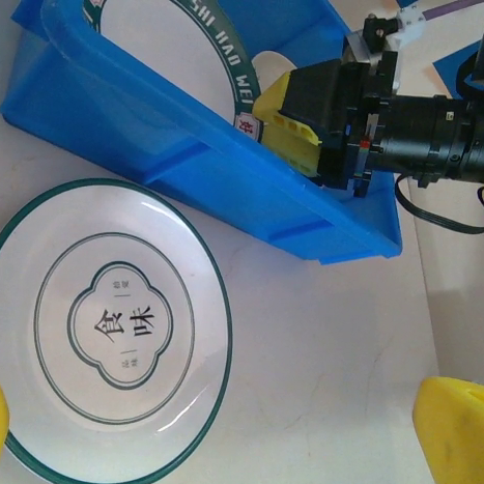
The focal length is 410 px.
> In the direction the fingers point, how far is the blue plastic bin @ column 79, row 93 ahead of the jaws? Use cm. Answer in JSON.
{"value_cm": 14.3}
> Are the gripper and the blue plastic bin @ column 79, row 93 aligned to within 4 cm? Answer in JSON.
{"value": false}
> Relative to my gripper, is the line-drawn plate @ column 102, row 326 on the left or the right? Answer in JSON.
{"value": "left"}
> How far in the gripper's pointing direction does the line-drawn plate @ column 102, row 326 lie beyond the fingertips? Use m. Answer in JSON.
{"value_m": 0.129}
